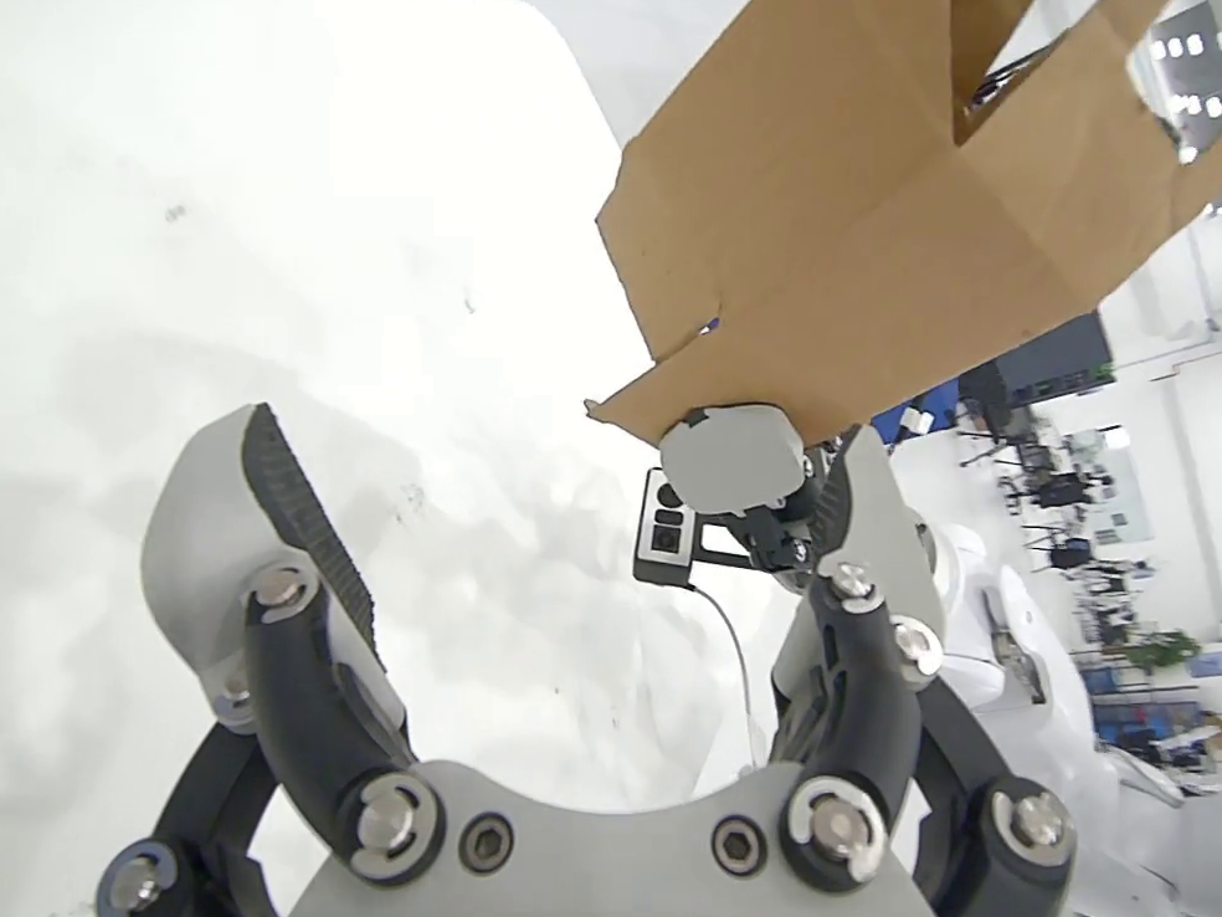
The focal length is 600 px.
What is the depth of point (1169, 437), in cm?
594.7
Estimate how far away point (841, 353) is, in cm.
19.4
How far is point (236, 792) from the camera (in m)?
0.079
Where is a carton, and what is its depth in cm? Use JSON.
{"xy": [892, 170], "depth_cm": 14.4}
